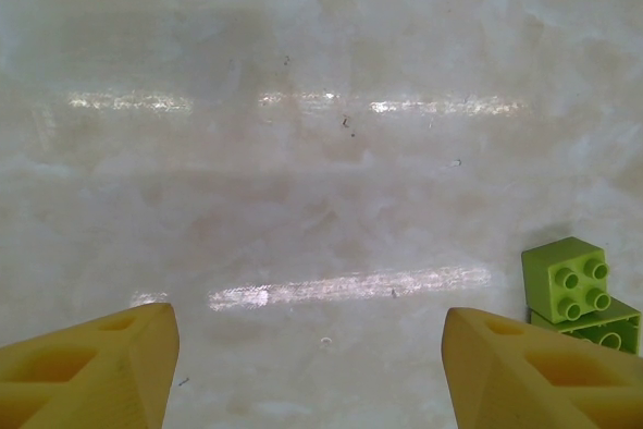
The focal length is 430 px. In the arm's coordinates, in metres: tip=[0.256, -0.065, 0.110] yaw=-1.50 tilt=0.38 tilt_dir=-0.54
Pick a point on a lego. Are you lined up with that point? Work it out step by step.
Lego: pixel (565, 271)
Where the gripper would land: (260, 216)
Gap right in the picture ~ 0.142 m
Gap up in the picture ~ -0.029 m
Picture right, in the arm's axes = (cos(yaw), sin(yaw)) = (cos(-1.50), sin(-1.50)) = (0.071, -0.997)
Picture up, in the arm's axes = (-sin(yaw), cos(yaw)) = (0.997, 0.071)
Move = gap right * picture right + gap up * picture up = 0.142 * (0.071, -0.997) + (-0.029) * (0.997, 0.071) = (-0.019, -0.144) m
Goal = tip + move = (0.256, -0.065) + (-0.019, -0.144) = (0.237, -0.209) m
Length of the move = sqrt((-0.019)**2 + (-0.144)**2) = 0.145 m
Lined up (within 0.02 m)? 0.145 >= 0.02, so no
